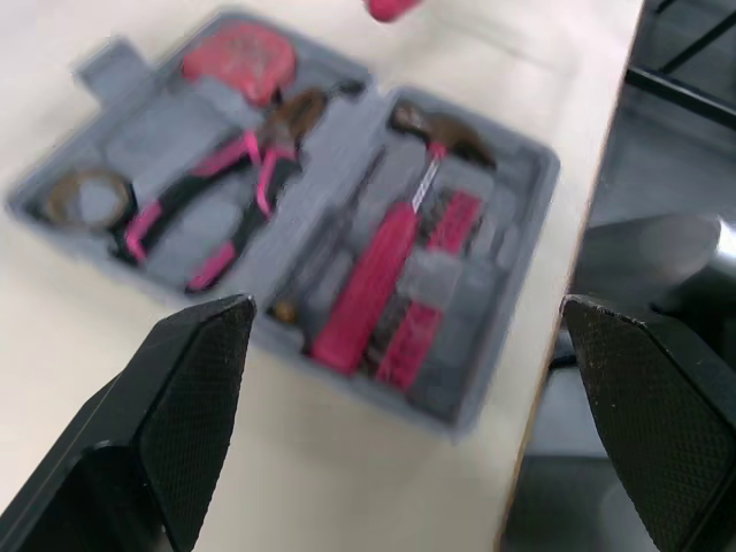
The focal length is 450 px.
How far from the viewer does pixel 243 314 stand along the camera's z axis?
0.095 meters

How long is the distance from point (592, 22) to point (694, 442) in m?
0.457

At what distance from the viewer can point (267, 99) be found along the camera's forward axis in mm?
282

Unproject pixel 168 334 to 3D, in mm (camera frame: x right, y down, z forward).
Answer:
(-33, 9, 73)

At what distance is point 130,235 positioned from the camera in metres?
0.220

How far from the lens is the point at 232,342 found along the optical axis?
0.289ft

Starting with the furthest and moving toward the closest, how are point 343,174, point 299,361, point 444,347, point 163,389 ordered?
point 343,174
point 444,347
point 299,361
point 163,389

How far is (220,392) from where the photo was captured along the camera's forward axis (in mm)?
80

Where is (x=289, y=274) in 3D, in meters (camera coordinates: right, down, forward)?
(-0.041, -0.001, 0.229)

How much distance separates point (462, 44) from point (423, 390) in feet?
0.929

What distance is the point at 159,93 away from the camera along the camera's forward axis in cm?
26.9

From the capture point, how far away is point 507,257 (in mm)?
255

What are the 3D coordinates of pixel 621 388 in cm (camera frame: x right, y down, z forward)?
(4.5, 2.0, 8.1)

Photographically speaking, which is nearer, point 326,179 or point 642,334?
point 642,334

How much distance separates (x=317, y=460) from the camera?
198 millimetres

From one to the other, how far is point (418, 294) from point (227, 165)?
0.127 m

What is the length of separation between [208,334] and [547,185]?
25.5 cm

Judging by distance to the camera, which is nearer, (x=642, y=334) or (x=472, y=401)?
(x=642, y=334)

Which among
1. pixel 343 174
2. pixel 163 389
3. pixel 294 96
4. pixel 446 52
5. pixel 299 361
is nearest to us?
pixel 163 389

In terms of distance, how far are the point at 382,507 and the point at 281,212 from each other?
151 millimetres

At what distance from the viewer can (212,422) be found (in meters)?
0.076

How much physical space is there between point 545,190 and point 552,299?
0.226ft

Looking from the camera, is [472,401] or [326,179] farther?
[326,179]
